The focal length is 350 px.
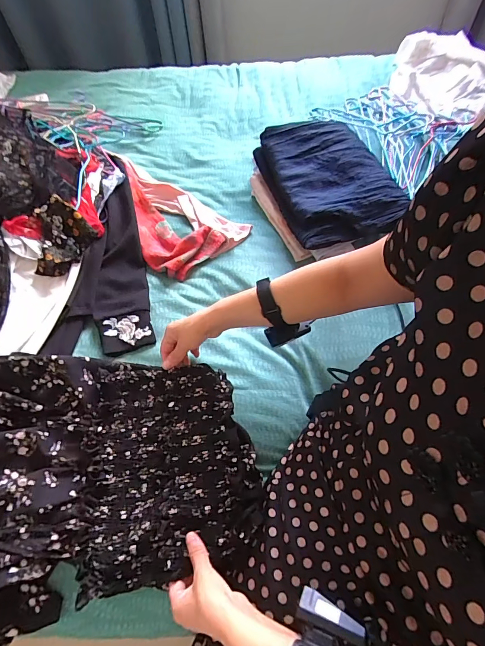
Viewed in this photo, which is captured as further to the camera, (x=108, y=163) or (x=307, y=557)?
(x=108, y=163)

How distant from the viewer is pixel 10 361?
1.823 feet

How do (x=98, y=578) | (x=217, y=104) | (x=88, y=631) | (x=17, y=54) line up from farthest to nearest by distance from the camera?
1. (x=17, y=54)
2. (x=217, y=104)
3. (x=88, y=631)
4. (x=98, y=578)

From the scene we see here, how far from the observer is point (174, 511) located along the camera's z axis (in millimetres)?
468

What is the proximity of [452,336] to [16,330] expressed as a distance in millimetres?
686

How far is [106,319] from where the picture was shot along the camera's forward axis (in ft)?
2.173

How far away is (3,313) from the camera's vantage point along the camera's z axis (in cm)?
64.0

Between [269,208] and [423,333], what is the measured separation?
590 mm

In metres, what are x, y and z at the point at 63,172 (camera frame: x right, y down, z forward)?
(-0.398, -0.336, 0.773)

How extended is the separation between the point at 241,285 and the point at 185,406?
0.277 metres

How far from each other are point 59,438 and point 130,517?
0.166 meters

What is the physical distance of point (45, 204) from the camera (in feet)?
2.296

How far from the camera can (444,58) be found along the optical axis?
3.328 feet

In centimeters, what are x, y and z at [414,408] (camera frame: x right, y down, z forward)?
(12.8, 6.3, 25.8)

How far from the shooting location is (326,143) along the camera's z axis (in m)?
0.762

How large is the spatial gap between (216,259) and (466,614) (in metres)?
0.642

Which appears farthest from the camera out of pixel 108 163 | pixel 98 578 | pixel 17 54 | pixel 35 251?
pixel 17 54

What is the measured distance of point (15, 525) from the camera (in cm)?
46.3

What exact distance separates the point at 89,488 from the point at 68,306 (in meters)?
0.350

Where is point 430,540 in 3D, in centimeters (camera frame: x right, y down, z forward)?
(12.9, 15.0, 23.8)

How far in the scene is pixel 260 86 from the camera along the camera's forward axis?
3.621ft

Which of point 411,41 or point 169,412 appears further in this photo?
point 411,41

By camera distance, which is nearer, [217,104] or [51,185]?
[51,185]
